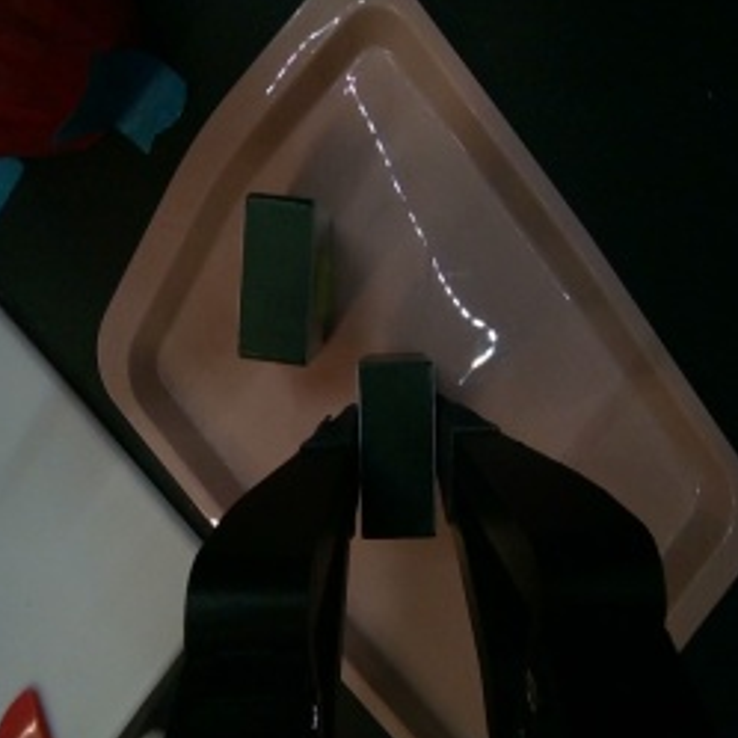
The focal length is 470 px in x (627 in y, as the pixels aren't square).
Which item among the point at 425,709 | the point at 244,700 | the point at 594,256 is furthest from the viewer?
the point at 425,709

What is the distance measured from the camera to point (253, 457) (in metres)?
0.178

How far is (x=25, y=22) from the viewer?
0.367 feet

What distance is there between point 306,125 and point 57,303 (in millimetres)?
107

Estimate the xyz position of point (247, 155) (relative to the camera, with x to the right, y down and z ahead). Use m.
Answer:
(-0.041, -0.054, 0.157)

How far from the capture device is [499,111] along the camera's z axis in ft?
0.529

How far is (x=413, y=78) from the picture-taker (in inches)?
6.27

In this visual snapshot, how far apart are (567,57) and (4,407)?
0.754ft

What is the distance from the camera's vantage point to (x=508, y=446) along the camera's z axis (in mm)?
106

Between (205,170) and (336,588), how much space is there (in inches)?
4.37

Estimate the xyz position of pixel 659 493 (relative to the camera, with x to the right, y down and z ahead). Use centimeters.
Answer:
(11.0, 3.5, 17.3)

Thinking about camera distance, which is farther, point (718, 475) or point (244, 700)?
point (718, 475)

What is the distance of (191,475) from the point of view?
172 millimetres

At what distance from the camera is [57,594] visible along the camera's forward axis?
0.606 feet

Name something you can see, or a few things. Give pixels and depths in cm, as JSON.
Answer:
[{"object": "pink tray", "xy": [555, 288], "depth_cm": 16.6}]

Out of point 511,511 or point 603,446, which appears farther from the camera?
point 603,446

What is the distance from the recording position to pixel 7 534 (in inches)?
7.23

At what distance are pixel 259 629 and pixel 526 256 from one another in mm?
134
